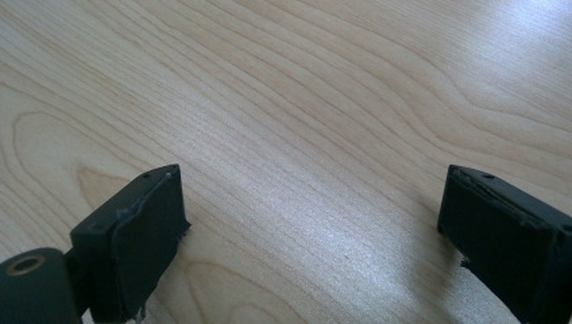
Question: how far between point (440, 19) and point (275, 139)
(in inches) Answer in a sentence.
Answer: I get 4.3 in.

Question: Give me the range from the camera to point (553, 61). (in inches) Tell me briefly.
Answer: 5.3 in from the camera.

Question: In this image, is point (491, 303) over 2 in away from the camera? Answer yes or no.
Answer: yes

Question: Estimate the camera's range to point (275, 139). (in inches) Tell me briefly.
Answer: Roughly 4.6 in from the viewpoint.

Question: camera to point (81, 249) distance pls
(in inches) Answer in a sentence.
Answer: That's 2.2 in.

